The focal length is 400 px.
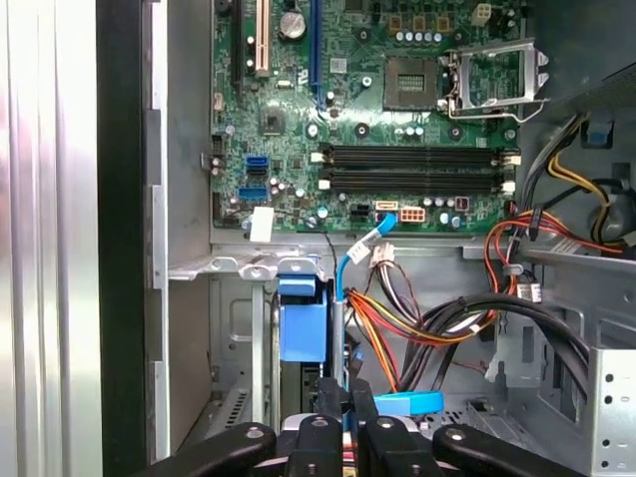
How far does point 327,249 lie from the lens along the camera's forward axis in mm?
333

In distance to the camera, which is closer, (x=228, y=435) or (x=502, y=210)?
(x=228, y=435)

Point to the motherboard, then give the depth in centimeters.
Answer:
(398, 129), 31.9 centimeters

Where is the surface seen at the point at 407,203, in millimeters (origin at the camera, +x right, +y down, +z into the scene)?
(72, -29, 319)

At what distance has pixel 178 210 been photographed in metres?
0.26

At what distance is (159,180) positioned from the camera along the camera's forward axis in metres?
0.17

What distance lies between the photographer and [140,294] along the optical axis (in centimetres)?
16.6

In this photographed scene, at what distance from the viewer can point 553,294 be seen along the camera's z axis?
0.881 ft

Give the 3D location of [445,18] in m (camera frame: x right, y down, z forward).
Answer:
(0.100, -0.173, 0.309)

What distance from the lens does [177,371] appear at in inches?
9.65

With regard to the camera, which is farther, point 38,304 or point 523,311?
point 38,304

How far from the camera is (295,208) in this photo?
1.051ft

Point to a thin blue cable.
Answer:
(339, 285)

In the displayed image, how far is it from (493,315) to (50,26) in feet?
1.41

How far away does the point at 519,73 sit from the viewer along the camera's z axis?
311 mm

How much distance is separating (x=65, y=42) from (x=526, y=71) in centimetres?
37.6

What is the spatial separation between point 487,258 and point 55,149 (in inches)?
14.75

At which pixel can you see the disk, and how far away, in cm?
(302, 322), 18.2 cm

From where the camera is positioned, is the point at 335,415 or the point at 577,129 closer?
the point at 335,415

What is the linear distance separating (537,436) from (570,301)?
0.11 m
